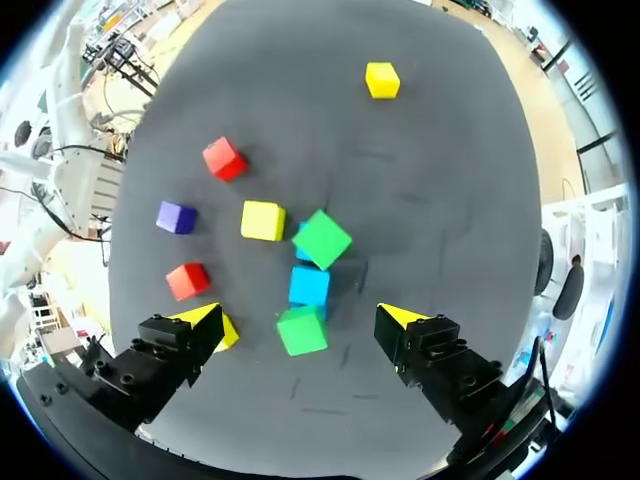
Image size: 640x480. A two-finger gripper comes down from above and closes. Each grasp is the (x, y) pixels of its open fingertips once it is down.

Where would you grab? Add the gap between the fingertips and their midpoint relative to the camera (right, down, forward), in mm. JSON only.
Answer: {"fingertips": [[299, 217], [346, 263]], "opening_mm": 55, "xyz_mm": [13, 6, 174]}

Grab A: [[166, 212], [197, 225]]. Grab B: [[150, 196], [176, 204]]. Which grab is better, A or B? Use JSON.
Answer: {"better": "A", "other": "finger_hits_object"}

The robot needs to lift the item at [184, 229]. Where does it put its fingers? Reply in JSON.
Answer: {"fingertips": [[160, 232], [206, 200]]}

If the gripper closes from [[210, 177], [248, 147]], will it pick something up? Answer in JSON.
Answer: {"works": true}

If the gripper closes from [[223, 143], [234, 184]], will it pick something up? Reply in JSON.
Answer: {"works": true}

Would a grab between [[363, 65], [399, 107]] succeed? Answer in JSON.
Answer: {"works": true}

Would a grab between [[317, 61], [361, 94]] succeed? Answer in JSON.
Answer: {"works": false, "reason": "misses"}

